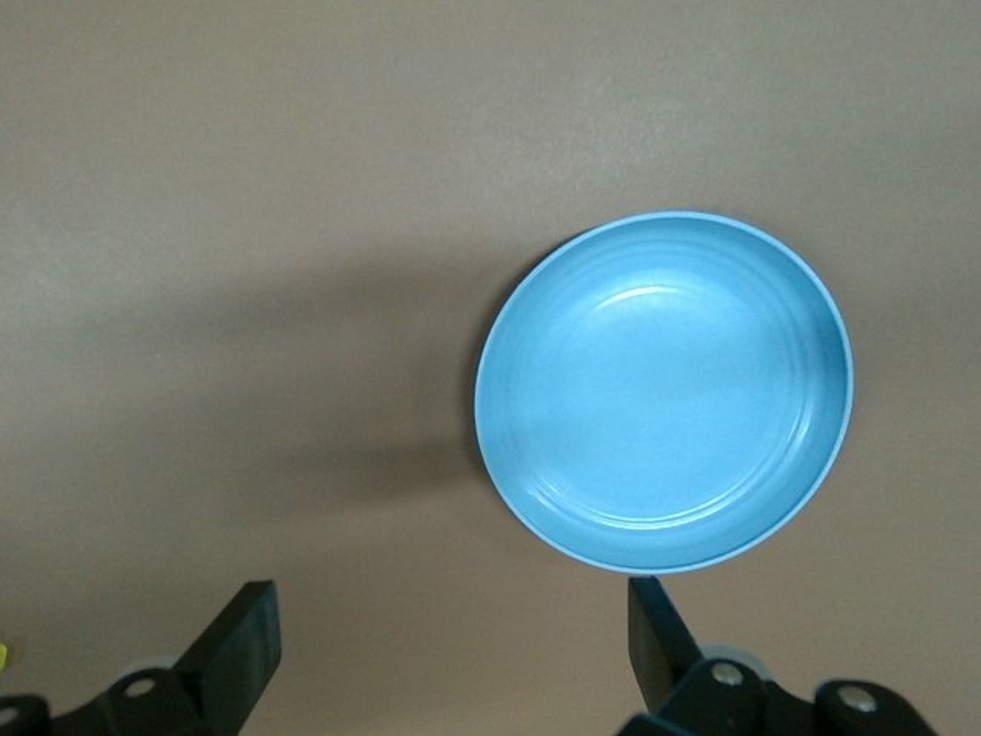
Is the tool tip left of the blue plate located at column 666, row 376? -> Yes
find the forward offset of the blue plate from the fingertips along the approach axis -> ~16.8 cm
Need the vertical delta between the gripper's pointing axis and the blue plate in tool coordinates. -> 3.7 cm up
